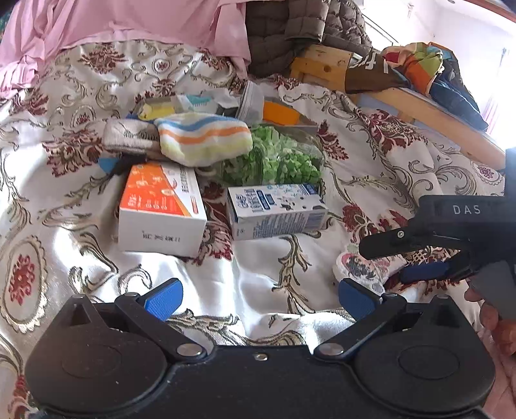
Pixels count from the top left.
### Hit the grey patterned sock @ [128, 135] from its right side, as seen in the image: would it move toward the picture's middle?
no

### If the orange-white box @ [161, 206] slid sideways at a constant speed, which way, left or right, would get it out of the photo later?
right

